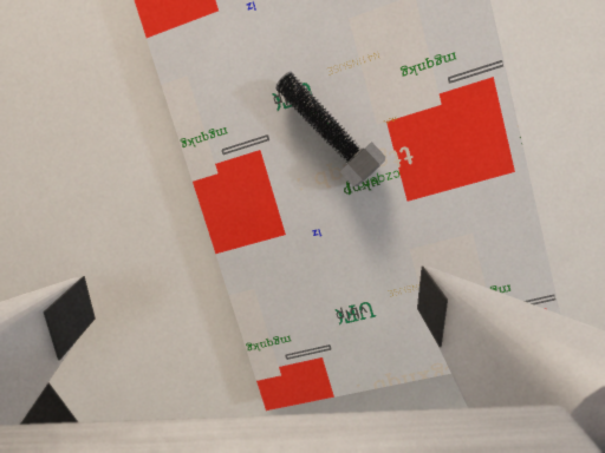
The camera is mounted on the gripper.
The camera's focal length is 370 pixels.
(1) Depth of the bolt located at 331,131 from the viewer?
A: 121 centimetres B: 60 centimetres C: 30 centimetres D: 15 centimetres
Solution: D
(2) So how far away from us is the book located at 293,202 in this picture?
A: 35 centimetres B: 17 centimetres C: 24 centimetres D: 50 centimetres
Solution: B
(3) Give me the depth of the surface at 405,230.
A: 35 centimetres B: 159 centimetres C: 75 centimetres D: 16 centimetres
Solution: D
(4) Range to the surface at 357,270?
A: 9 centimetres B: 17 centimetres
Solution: B
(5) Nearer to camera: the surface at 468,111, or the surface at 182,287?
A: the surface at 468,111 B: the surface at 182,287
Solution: A
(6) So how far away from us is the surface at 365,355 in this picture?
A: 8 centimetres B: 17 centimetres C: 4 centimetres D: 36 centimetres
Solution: B
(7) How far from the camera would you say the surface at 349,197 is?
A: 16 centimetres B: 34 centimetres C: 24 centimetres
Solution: A
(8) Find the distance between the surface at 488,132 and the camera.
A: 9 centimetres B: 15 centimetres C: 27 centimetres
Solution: B
